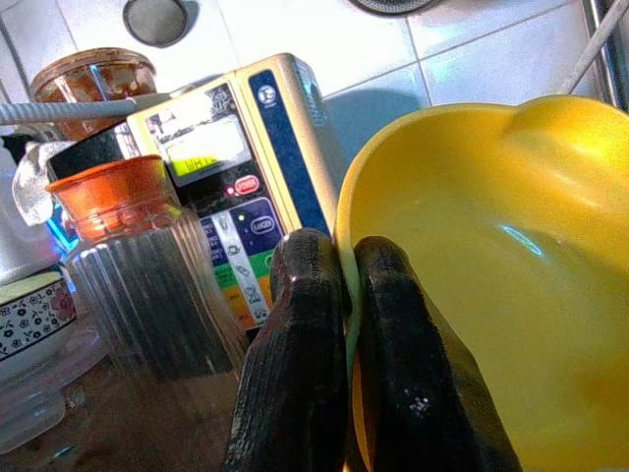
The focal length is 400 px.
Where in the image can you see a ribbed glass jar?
(148, 266)

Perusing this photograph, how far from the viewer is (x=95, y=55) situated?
1.048 feet

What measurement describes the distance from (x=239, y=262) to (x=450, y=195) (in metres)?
0.200

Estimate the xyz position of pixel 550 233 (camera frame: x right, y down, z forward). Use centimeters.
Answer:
(9.5, -0.1, 16.1)

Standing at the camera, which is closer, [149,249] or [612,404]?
[612,404]

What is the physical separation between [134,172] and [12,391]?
147 millimetres

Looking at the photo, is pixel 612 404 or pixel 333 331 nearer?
pixel 333 331

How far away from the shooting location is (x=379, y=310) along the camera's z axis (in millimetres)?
69

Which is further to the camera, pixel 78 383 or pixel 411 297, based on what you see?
pixel 78 383

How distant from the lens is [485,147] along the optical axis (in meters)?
0.155

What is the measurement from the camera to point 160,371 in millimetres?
295

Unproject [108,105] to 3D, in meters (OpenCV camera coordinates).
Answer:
(-0.158, -0.098, 0.298)

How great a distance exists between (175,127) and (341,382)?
0.277 metres

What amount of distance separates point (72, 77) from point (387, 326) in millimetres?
357

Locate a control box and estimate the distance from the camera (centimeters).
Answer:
(247, 167), 29.5 centimeters

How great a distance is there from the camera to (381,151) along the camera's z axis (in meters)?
0.126

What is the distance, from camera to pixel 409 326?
0.065 m

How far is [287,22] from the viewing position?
0.455 metres

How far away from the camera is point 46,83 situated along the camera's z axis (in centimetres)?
32.3
